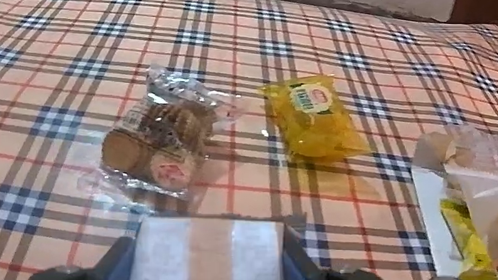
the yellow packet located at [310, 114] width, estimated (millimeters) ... 55
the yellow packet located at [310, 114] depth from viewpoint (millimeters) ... 365
